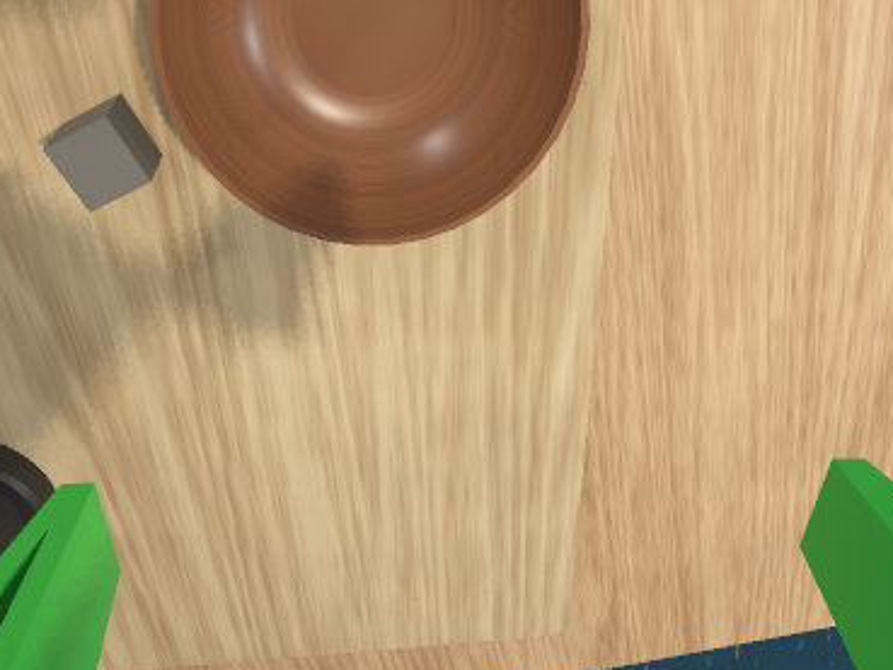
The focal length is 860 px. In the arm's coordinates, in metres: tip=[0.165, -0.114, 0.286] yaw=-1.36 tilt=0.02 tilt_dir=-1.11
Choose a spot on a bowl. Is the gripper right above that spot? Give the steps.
Bowl: at (369, 18)
Where the gripper would land: (382, 12)
Error right in the image ≈ -0.005 m
Error up in the image ≈ -0.002 m
Image right, in the arm's axes = (cos(yaw), sin(yaw)) = (cos(-1.36), sin(-1.36)) = (0.209, -0.978)
Image up, in the arm's axes = (-sin(yaw), cos(yaw)) = (0.978, 0.209)
Move = error right × image right + error up × image up = -0.005 × (0.209, -0.978) + (-0.002) × (0.978, 0.209) = (-0.003, 0.004) m
Goal = tip + move = (0.165, -0.114) + (-0.003, 0.004) = (0.162, -0.110) m
Distance to move = √((-0.003)² + 0.004²) = 0.005 m
Lined up (within 0.02 m)? 0.005 < 0.02, so yes
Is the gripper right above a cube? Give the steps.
Cube: at (105, 153)
Where the gripper would land: (382, 12)
Error right in the image ≈ -0.106 m
Error up in the image ≈ -0.043 m
Image right, in the arm's axes = (cos(yaw), sin(yaw)) = (cos(-1.36), sin(-1.36)) = (0.209, -0.978)
Image up, in the arm's axes = (-sin(yaw), cos(yaw)) = (0.978, 0.209)
Move = error right × image right + error up × image up = -0.106 × (0.209, -0.978) + (-0.043) × (0.978, 0.209) = (-0.064, 0.095) m
Goal = tip + move = (0.165, -0.114) + (-0.064, 0.095) = (0.101, -0.019) m
Distance to move = √((-0.064)² + 0.095²) = 0.115 m
Lined up (within 0.02 m)? 0.115 ≥ 0.02, so no
